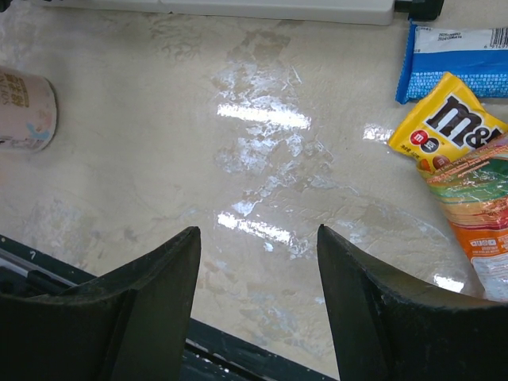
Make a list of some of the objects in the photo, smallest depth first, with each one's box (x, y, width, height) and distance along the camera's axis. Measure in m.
- orange green snack bag: [426, 133, 82, 169], 0.203 m
- blue white snack wrapper: [395, 23, 113, 81], 0.221 m
- orange green snack bag: [388, 73, 120, 100], 0.232 m
- pink cup: [0, 67, 57, 85], 0.382 m

